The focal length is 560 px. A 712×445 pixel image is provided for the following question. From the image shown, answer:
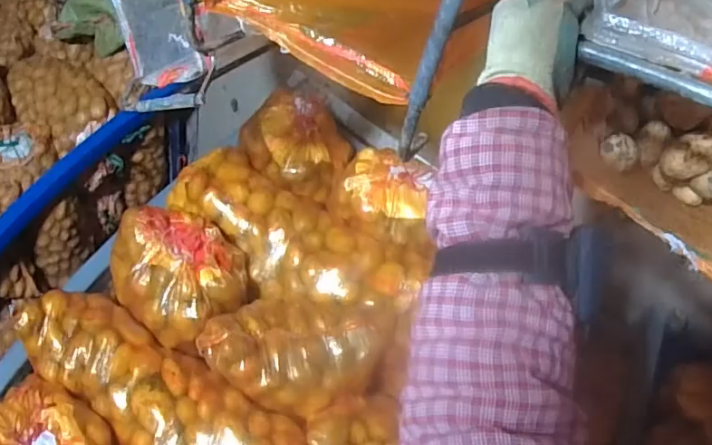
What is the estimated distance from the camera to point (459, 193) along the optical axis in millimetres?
343

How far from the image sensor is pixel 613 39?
34.9cm

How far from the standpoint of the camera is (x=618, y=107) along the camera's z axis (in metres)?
0.514

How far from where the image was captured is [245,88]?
5.377ft

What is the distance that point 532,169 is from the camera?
32.9 cm

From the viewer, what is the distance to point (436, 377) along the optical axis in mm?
312

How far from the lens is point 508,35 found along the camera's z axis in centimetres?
36.6

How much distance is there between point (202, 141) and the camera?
1.875 m

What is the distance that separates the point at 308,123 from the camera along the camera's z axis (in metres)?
1.265
